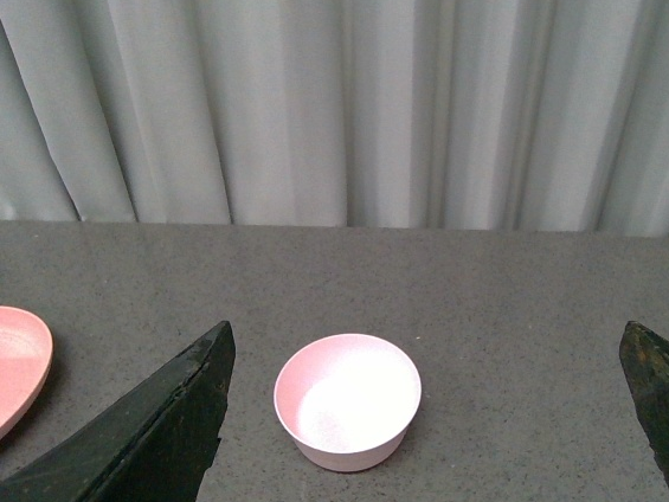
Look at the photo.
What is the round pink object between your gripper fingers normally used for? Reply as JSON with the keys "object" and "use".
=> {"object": "bowl", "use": "holding food"}
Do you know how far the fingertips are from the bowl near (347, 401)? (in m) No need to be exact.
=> approx. 0.36 metres
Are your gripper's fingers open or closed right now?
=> They are open, with a wide gap between them.
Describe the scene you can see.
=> A light pink dish sits on a dark grey, speckled surface, with part of a darker pink dish at the left edge. Pale grey curtains hang behind the surface. My black gripper fingers reach in from the lower left and the right edge.
